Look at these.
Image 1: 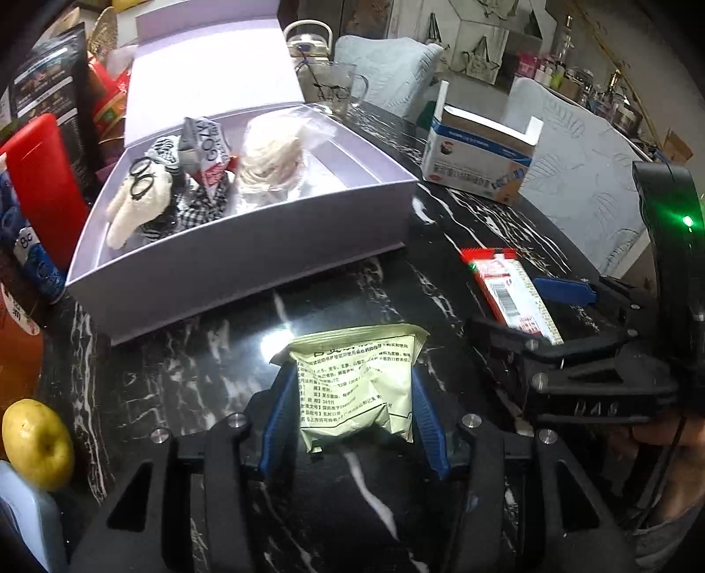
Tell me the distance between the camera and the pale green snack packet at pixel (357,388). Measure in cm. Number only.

10.9

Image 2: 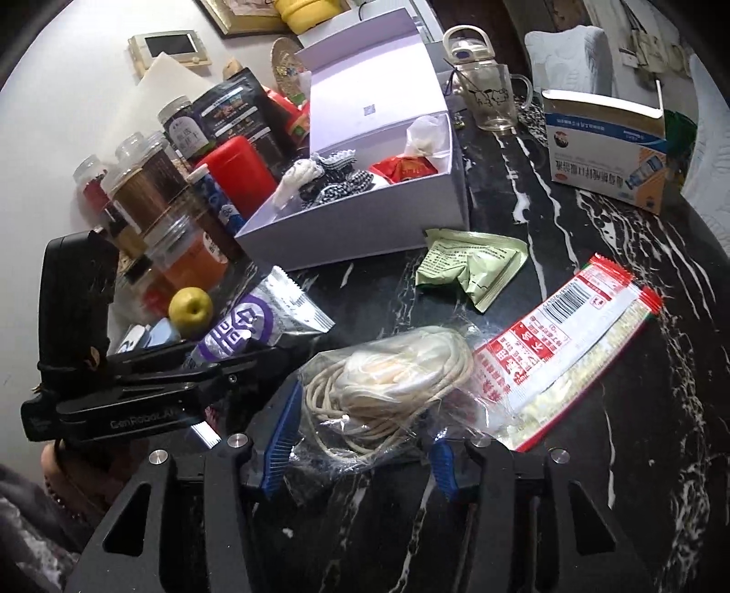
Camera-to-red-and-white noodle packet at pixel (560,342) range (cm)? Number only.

11.1

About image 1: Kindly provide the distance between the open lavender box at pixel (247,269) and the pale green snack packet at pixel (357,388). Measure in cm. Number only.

8.9

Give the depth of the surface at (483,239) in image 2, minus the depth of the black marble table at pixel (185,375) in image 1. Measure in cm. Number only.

5.2

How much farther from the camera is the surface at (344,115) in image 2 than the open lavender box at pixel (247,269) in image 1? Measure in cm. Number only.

21.7

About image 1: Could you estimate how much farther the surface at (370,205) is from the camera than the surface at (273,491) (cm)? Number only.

5.8

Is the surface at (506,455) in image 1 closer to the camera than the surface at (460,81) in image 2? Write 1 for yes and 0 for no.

1

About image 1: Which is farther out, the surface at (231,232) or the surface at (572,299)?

surface at (572,299)

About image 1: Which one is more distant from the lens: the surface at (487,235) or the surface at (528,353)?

surface at (487,235)

